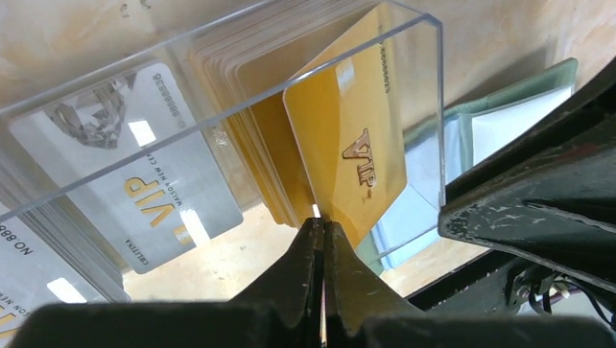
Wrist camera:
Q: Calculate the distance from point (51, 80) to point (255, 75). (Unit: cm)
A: 7.3
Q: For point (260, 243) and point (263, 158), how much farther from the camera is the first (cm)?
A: 9.2
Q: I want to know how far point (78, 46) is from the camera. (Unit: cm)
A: 13.9
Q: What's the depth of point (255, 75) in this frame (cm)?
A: 12.1
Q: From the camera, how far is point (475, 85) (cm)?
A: 23.1
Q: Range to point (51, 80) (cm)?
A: 14.1
